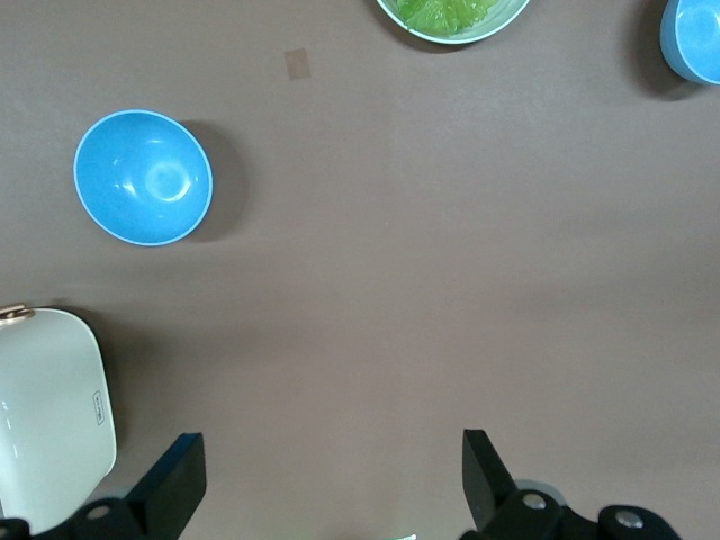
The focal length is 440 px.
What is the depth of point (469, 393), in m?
0.583
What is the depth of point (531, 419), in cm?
60.0
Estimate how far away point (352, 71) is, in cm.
47.9
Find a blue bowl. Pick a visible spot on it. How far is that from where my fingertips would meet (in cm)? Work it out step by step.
Where the fingertips would meet: pixel (336, 439), depth ~ 16.4 cm
Blue bowl: pixel (143, 174), depth ~ 47.6 cm
Ahead = object depth - fingertip depth = 47.6 - 16.4 = 31.2 cm
Right of the fingertips ~ -23.2 cm
Down from the fingertips ~ -17.2 cm
Total distance = sqrt(ahead**2 + right**2 + down**2) = sqrt(31.2**2 + (-23.2)**2 + (-17.2)**2) = 42.5 cm
